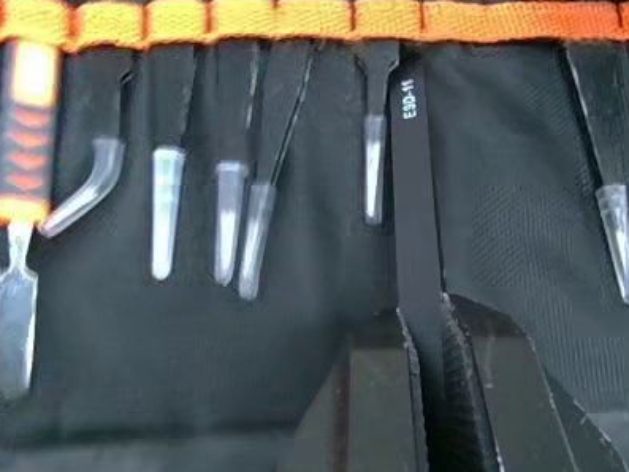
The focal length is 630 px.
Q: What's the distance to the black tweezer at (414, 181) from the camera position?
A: 12.6 centimetres
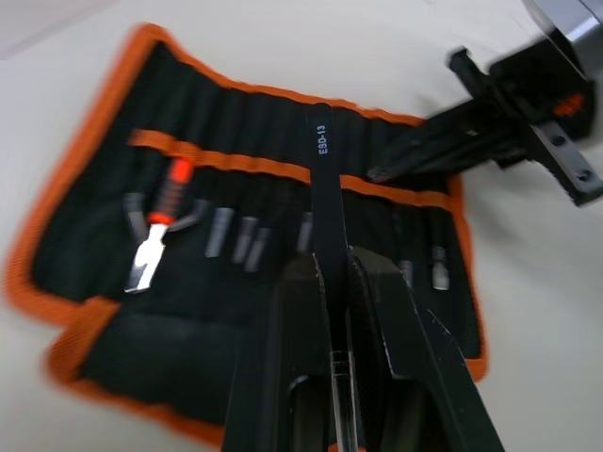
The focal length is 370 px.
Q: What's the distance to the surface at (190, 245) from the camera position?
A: 17.4 centimetres
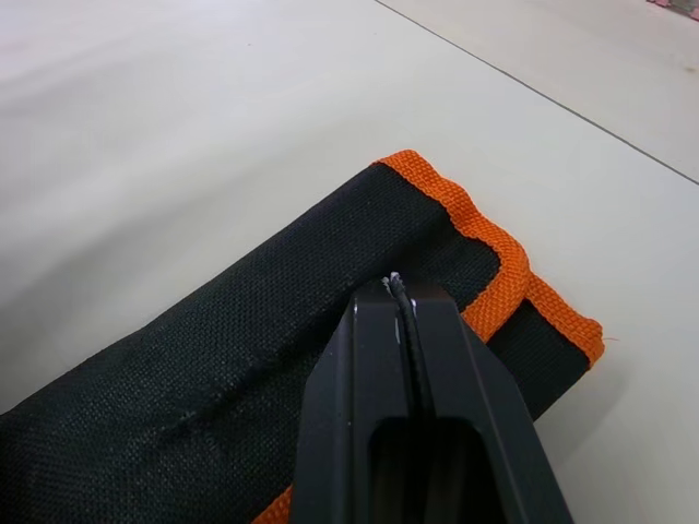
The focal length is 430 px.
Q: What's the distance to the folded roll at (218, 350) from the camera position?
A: 9.3 centimetres
